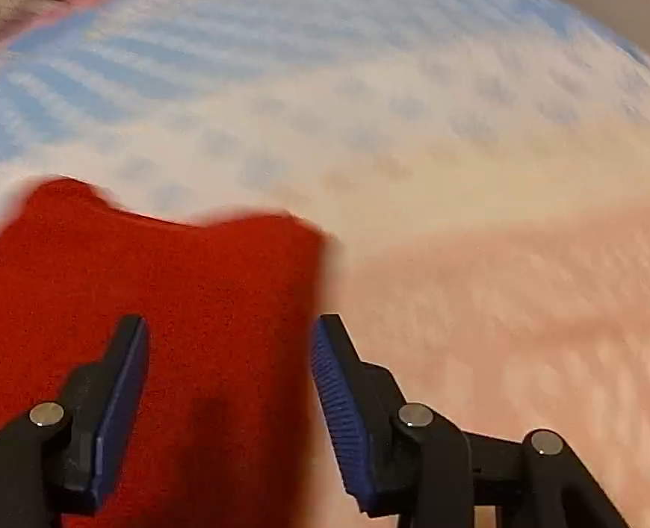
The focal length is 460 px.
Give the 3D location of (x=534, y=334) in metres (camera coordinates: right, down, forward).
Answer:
(0.092, 0.032, 0.186)

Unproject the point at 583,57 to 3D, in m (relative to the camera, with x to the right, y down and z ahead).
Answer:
(0.242, -0.170, 0.337)

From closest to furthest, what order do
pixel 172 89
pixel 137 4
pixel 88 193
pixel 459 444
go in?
1. pixel 459 444
2. pixel 88 193
3. pixel 172 89
4. pixel 137 4

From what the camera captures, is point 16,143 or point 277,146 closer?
point 277,146

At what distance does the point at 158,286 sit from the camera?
0.202m

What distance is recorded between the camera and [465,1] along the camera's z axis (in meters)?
0.446

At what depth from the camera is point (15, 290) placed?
0.197 m

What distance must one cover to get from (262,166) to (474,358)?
183mm

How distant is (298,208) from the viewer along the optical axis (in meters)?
0.262

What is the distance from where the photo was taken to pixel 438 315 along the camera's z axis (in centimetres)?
20.2

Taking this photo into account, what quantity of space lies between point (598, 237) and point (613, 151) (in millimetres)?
87

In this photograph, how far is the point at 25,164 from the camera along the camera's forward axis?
37.3cm

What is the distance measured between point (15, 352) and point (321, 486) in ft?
0.470

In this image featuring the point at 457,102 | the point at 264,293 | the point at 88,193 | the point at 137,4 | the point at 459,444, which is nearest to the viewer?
the point at 459,444

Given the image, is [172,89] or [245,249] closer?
[245,249]

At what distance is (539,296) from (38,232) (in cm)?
26.8

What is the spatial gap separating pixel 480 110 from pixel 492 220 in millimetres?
110

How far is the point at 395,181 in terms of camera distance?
264 mm

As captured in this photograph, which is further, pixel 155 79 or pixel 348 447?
pixel 155 79

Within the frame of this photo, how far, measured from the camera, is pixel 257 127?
1.077 feet

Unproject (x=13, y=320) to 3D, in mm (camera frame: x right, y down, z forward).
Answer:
(-146, 31, 183)

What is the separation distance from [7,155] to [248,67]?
0.276 metres

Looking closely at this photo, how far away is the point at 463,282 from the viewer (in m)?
0.210
